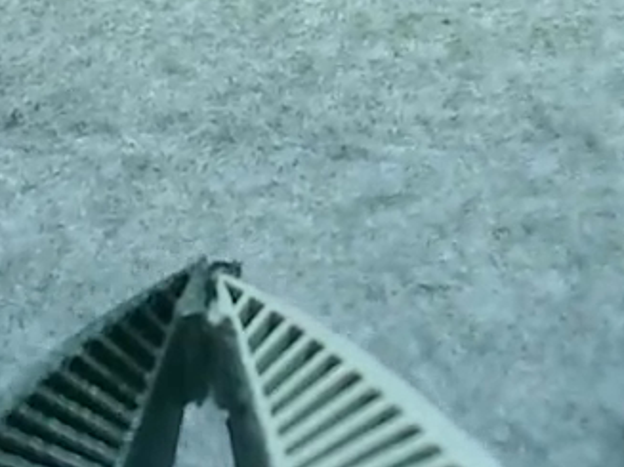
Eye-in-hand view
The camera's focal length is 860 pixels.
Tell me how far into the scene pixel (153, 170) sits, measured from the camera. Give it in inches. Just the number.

8.6

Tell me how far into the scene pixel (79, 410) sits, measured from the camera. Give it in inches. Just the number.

3.9

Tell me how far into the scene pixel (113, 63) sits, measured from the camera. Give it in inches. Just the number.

9.4

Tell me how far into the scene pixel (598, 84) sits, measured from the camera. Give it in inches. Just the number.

8.4

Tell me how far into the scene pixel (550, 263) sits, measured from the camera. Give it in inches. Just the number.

7.6

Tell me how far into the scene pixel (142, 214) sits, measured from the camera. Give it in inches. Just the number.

8.4

